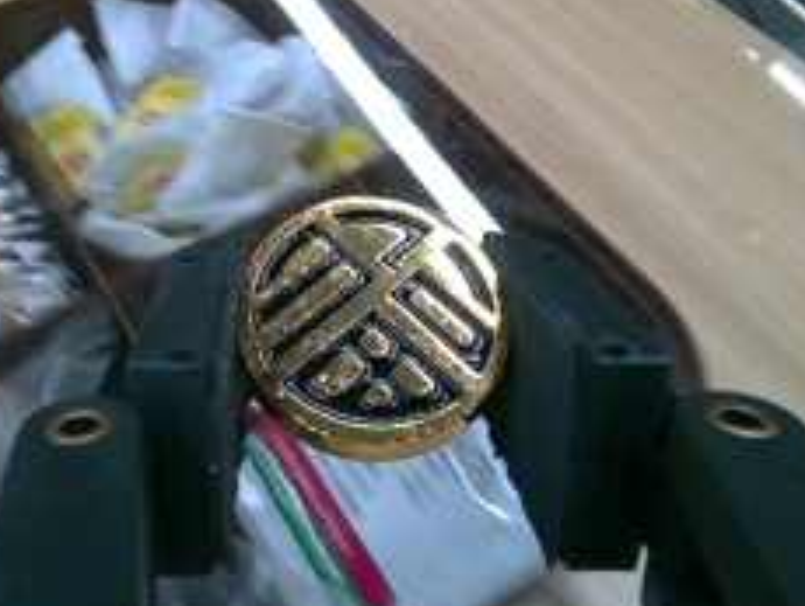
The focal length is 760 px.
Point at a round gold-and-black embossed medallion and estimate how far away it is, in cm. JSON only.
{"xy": [372, 334], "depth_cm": 8.9}
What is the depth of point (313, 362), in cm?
8.8
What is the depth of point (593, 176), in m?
0.315
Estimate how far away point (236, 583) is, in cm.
16.7
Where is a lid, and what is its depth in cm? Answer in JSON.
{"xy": [341, 15], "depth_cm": 28.6}
